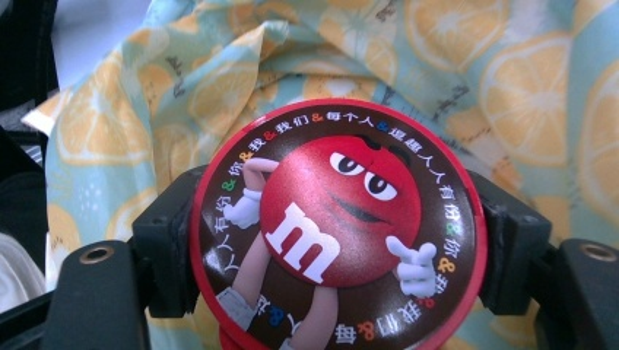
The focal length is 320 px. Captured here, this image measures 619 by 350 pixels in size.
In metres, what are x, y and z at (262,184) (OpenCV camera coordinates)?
(-0.011, 0.002, 0.078)

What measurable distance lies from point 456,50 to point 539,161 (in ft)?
0.194

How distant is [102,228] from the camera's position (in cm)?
9.7

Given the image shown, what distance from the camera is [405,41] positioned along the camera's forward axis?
0.533ft

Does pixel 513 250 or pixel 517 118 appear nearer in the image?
pixel 513 250

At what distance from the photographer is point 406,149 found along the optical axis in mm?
81

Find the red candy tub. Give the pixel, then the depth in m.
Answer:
[336, 225], 0.072 m

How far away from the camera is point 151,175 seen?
116mm

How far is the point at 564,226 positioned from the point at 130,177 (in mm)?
149

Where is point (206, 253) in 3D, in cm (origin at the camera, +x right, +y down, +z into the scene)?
(-2.3, 1.8, 7.2)

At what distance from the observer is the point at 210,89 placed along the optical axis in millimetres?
175

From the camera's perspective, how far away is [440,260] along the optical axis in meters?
0.069

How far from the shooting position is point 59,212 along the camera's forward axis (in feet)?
0.357

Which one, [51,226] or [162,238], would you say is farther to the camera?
[51,226]

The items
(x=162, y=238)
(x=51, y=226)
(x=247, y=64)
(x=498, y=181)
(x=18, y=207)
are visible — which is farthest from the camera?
(x=18, y=207)

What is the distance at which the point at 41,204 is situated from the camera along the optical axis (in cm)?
27.9

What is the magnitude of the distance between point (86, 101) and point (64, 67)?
20.8 cm

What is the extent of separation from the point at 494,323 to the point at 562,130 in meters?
0.077
